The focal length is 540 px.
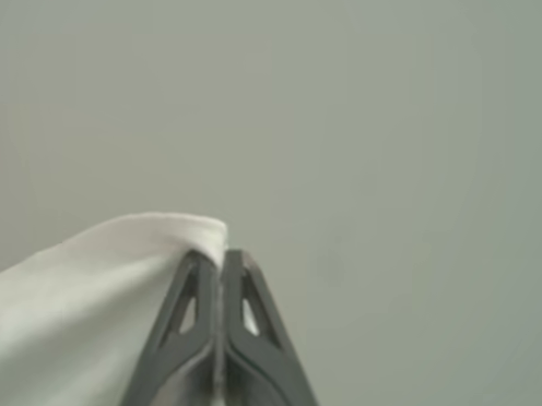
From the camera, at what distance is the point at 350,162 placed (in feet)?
1.20

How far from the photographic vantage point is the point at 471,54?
1.172 ft

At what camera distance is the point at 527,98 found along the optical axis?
364 millimetres

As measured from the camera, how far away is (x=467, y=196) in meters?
0.37

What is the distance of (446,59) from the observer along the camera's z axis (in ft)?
1.17

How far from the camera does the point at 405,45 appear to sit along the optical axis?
35.3cm

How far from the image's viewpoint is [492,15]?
354 millimetres

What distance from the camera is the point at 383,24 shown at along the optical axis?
0.35m
